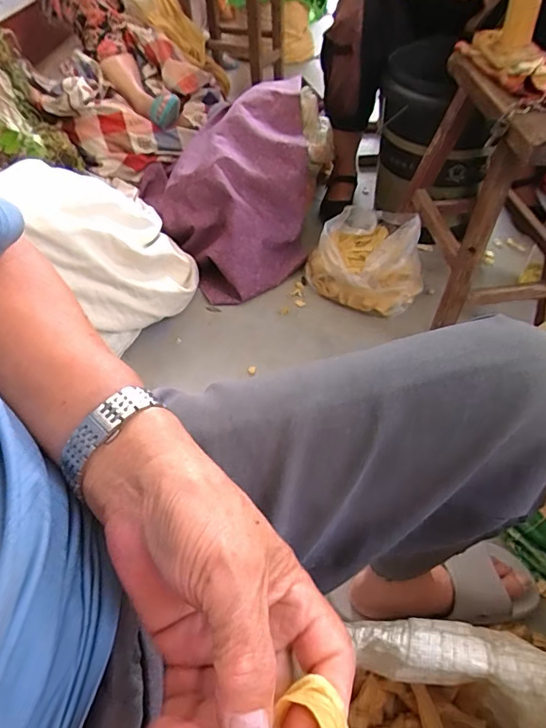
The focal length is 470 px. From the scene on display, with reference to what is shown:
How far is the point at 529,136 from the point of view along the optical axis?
0.691 meters

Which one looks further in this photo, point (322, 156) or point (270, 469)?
point (322, 156)

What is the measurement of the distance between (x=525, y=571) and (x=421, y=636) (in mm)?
422

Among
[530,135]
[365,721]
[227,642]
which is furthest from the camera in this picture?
[530,135]

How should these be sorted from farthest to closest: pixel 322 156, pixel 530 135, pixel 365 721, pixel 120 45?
pixel 120 45 > pixel 322 156 > pixel 530 135 > pixel 365 721

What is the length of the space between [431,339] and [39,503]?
0.267m

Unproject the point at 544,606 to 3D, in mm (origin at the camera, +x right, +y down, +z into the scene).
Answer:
(380, 340, 664)

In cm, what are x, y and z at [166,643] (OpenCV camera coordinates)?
(-5.0, 13.0, 22.1)

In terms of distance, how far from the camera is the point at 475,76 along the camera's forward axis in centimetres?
81.9

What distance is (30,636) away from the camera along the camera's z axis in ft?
0.659

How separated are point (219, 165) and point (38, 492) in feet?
3.222

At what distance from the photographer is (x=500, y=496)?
322mm

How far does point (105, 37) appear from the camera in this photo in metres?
1.514

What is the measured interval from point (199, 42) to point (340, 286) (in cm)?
122.5

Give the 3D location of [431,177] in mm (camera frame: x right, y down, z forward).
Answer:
(362, -425, 1081)

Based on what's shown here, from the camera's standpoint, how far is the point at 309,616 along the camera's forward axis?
0.683 feet

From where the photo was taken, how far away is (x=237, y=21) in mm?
2061

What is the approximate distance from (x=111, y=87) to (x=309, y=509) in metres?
1.636

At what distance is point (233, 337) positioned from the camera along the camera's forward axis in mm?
1051

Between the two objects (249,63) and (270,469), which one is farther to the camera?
(249,63)

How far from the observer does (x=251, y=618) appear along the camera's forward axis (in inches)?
7.03

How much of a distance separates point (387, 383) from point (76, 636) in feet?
0.739

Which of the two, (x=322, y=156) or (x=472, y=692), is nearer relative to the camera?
(x=472, y=692)
